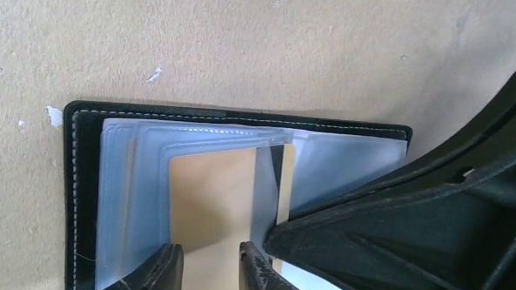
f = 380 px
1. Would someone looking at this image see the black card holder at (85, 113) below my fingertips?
no
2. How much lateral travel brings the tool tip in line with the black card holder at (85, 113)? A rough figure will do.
4 cm left
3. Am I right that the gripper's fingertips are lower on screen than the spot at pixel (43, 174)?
yes
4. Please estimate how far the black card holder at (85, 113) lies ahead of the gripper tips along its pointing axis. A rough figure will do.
2 cm
